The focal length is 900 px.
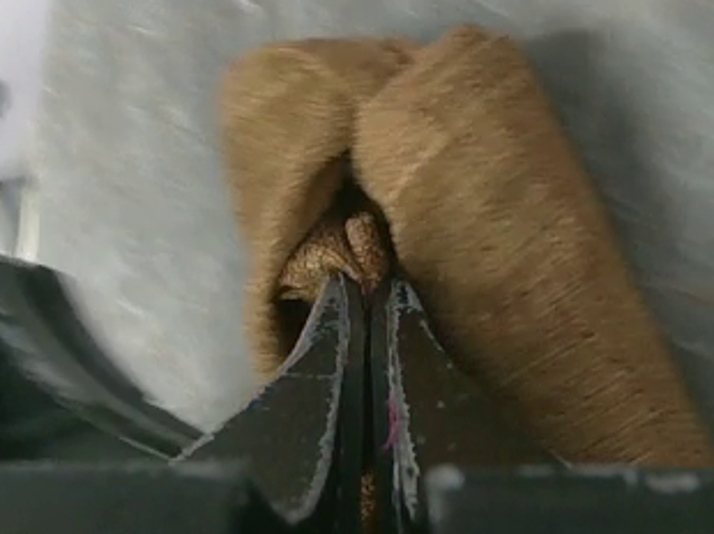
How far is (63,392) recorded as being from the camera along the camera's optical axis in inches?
6.71

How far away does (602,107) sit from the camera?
13.6 centimetres

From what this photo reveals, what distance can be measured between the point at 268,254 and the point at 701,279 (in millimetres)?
65

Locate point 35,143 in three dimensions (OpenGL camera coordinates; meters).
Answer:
(-0.138, 0.053, -0.387)

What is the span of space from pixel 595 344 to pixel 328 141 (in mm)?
47

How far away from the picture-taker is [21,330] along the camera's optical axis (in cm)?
17.4

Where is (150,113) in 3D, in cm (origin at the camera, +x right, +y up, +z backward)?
(-6.4, 4.8, -28.0)

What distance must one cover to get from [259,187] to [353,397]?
5.5 centimetres

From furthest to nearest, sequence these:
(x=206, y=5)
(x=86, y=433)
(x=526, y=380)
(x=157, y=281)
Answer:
(x=157, y=281) > (x=206, y=5) > (x=86, y=433) > (x=526, y=380)

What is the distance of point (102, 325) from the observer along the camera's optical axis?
0.350m

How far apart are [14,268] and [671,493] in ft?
0.596

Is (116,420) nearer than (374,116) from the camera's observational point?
No

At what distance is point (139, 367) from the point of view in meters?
0.323

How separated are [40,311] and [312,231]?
76mm

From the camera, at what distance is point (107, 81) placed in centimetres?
30.8

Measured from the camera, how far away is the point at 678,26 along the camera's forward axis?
0.122 meters

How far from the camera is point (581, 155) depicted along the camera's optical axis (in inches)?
5.55

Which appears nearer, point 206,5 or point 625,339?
point 625,339

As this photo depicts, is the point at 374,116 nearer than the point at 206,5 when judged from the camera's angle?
Yes

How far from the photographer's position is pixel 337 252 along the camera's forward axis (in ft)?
0.451

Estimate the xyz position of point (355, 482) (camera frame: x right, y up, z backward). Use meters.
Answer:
(0.000, -0.018, -0.077)

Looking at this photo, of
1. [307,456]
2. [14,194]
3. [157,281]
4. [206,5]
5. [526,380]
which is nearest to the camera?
[307,456]

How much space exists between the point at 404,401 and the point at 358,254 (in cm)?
4.4
